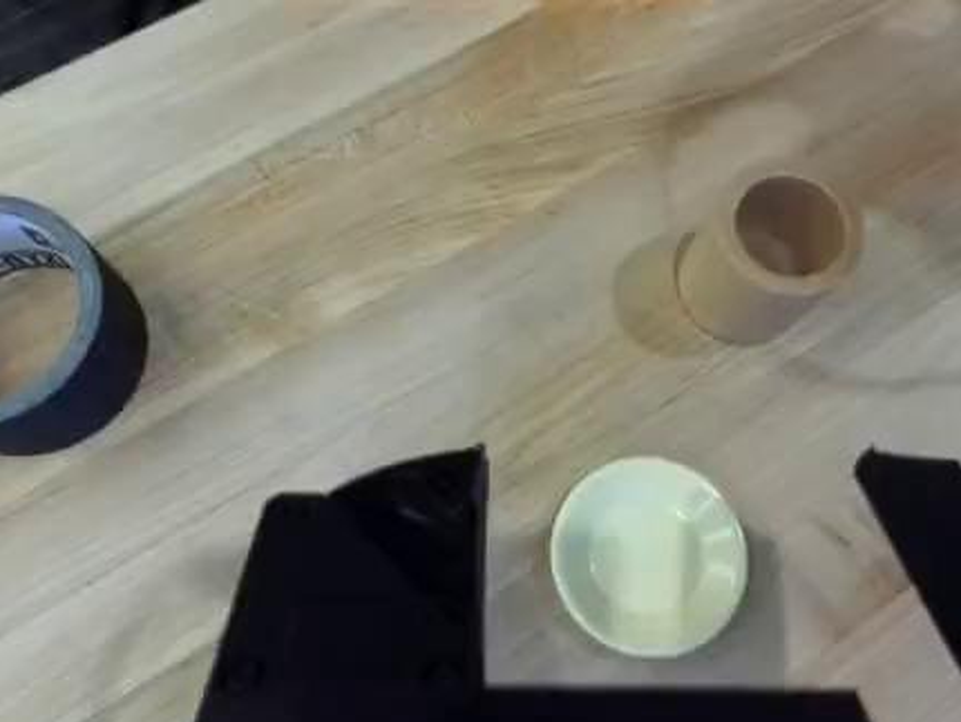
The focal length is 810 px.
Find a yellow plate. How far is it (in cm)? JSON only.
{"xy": [649, 539], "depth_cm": 33.5}
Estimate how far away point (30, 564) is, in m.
0.325
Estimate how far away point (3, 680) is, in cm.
31.4
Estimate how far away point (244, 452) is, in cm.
34.0
